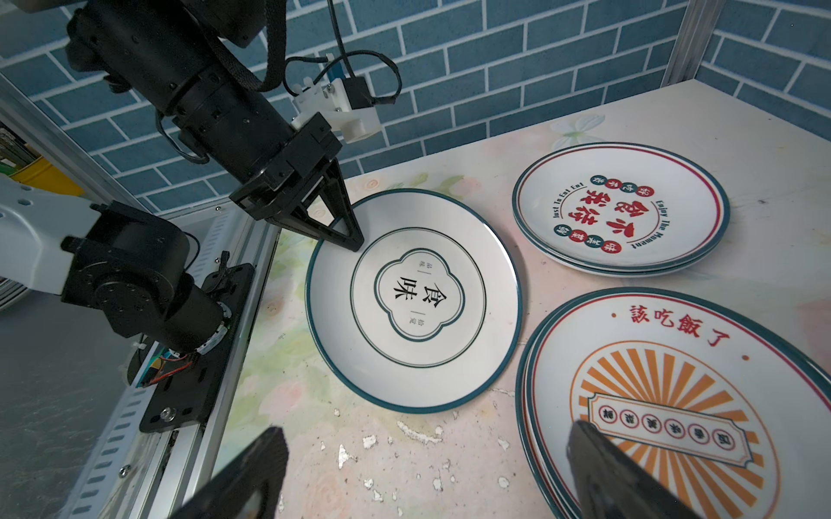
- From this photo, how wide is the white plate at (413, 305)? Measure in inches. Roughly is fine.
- about 7 in
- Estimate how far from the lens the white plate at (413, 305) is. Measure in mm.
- about 277 mm
